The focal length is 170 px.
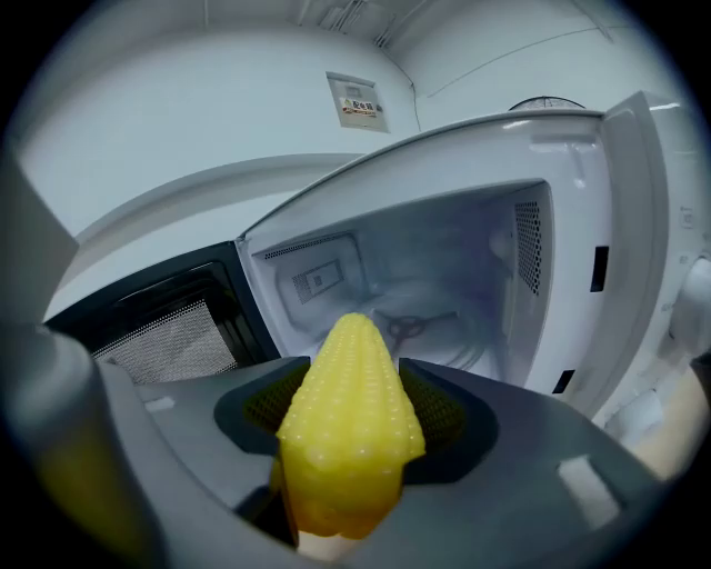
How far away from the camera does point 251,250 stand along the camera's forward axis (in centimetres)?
20.2

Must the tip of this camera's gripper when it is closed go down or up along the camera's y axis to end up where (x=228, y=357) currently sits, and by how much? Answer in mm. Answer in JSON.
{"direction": "down", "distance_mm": 59}

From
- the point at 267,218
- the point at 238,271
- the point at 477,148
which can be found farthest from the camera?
the point at 238,271

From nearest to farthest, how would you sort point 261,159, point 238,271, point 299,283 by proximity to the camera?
point 238,271 → point 299,283 → point 261,159

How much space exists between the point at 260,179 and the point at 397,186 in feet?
3.540

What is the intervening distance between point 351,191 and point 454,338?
217 millimetres

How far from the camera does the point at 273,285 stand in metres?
0.234

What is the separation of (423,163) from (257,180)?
3.577ft

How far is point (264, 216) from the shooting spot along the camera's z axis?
0.505 feet

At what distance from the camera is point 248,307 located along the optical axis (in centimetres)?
21.0

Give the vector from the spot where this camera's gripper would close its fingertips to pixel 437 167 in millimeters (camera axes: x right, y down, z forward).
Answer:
(47, -109, -37)

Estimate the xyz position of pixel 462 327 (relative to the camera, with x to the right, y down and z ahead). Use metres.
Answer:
(0.153, 0.068, 0.214)

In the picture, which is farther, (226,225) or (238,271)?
(226,225)

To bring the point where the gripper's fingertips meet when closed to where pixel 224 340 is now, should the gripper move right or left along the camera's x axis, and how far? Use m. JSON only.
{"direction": "left", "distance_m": 0.179}

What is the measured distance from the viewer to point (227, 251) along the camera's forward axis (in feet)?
0.621

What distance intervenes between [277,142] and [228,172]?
0.309 m

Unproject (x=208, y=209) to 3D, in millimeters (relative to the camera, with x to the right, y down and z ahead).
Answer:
(-816, -390, 705)

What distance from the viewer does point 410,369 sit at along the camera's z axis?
0.261 feet

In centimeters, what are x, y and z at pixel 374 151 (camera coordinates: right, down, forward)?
(1.0, -7.2, 8.1)

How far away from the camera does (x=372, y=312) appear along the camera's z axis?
34.2cm

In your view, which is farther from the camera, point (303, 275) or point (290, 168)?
point (290, 168)

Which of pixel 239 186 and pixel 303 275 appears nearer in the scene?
pixel 303 275

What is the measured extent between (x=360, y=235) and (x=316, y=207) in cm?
32.9

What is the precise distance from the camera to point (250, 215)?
82.5cm

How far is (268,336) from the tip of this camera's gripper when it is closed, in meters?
0.178

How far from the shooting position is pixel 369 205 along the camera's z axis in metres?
0.099

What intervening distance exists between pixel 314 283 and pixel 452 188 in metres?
0.308
